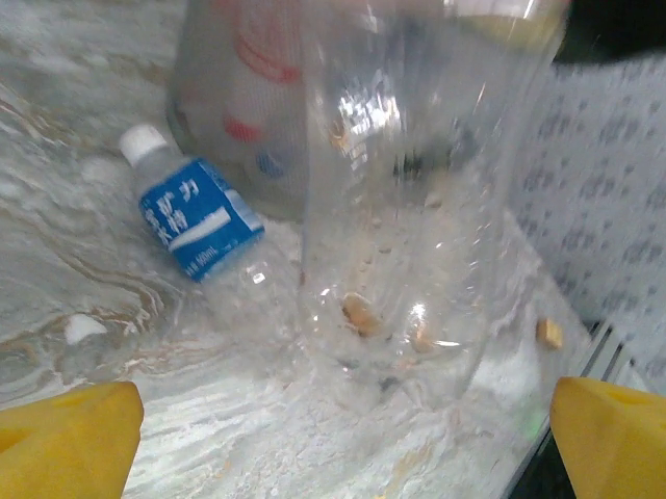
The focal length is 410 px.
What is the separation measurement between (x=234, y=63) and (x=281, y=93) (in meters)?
0.042

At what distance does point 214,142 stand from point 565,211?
577 millimetres

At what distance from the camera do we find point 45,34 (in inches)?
12.94

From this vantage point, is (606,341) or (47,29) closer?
(47,29)

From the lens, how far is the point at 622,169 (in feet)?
1.934

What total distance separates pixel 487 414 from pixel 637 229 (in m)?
0.394

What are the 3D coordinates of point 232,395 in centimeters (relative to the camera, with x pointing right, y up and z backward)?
(-7.4, -10.3, -28.7)

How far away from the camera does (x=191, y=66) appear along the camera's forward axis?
1.033 feet

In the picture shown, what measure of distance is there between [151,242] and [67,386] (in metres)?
0.110

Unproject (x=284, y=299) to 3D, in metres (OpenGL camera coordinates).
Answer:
(-0.045, -0.042, -0.345)

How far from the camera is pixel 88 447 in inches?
2.98

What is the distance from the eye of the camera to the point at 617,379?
591 millimetres

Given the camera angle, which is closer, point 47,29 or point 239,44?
point 239,44

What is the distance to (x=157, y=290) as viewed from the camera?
290 millimetres

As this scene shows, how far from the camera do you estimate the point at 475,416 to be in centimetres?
40.5

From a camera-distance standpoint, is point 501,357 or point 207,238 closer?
point 207,238

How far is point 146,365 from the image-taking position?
0.265 meters
